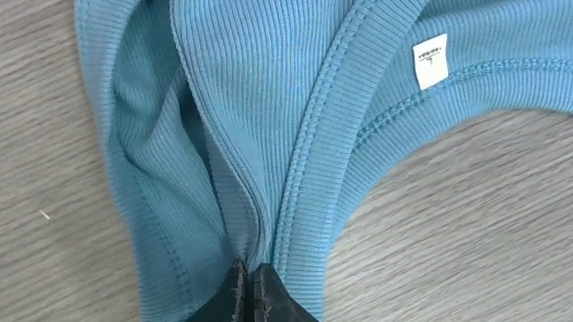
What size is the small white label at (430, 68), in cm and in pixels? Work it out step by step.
Actual span: about 1.5 cm
Opposite edges: (429, 39), (432, 85)
Span in pixels = sqrt((432 - 429)^2 + (85 - 39)^2) = 46 px
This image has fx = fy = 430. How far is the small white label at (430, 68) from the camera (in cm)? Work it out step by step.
Distance from the camera = focal length * actual span / span in pixels = 430 * 1.5 / 46 = 14.0 cm
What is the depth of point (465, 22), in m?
0.14
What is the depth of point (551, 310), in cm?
17.1
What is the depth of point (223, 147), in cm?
12.9
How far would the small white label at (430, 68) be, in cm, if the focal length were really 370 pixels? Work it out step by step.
Distance from the camera = focal length * actual span / span in pixels = 370 * 1.5 / 46 = 12.1 cm
